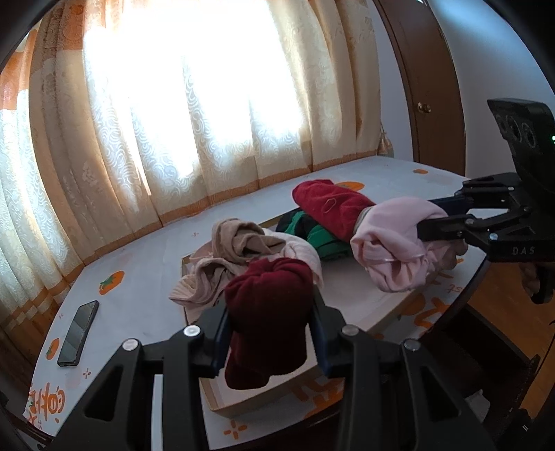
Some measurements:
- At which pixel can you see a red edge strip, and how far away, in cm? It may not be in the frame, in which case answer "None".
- None
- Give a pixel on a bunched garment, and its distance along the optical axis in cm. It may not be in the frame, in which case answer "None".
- (x=267, y=312), 8.9 cm
